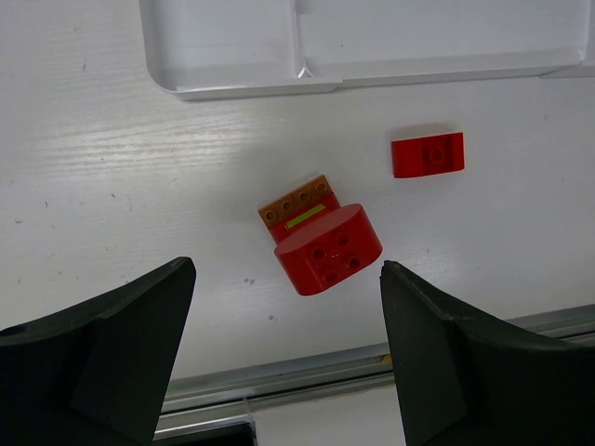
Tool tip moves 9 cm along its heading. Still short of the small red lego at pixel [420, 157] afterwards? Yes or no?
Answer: yes
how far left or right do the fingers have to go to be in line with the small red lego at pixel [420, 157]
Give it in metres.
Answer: 0.106 m right
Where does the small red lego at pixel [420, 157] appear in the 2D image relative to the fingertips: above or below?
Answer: above
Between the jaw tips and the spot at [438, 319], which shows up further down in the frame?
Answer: the spot at [438, 319]
